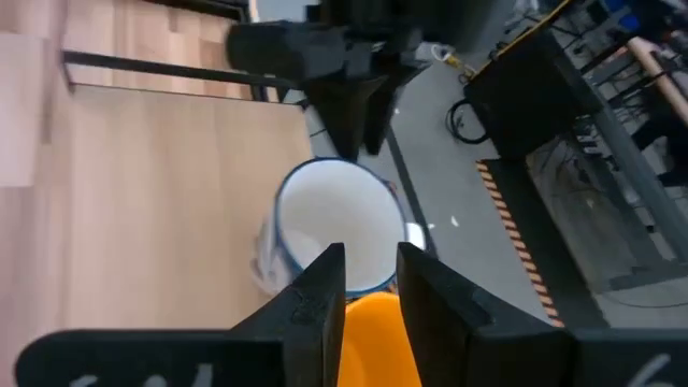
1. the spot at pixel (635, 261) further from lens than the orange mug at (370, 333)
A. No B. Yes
B
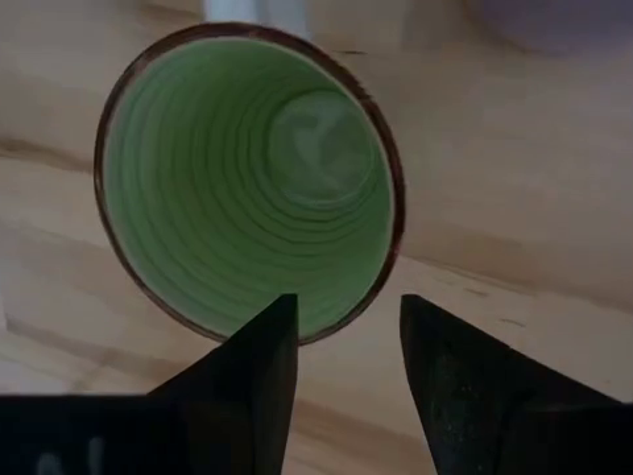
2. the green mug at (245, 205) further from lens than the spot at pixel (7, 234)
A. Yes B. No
B
